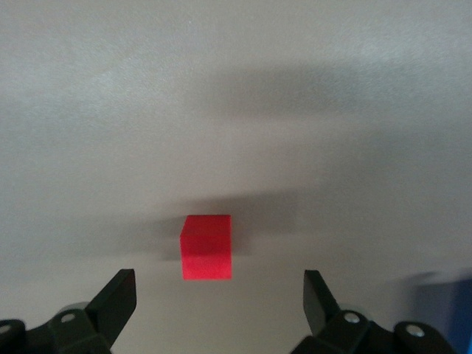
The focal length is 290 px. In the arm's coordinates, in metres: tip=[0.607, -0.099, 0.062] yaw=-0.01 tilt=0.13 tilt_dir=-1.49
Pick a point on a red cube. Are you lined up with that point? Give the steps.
Red cube: pixel (206, 248)
Spot straight below the gripper: (222, 265)
Gap right in the picture ~ -0.010 m
Gap up in the picture ~ 0.012 m
Picture right, in the arm's axes = (cos(yaw), sin(yaw)) = (cos(-0.01), sin(-0.01)) = (1.000, -0.010)
Picture up, in the arm's axes = (-sin(yaw), cos(yaw)) = (0.010, 1.000)
Move = gap right * picture right + gap up * picture up = -0.010 * (1.000, -0.010) + 0.012 * (0.010, 1.000) = (-0.010, 0.012) m
Goal = tip + move = (0.607, -0.099) + (-0.010, 0.012) = (0.597, -0.087) m
Distance to move = sqrt((-0.010)**2 + 0.012**2) = 0.016 m
Lined up (within 0.02 m)? 0.016 < 0.02, so yes
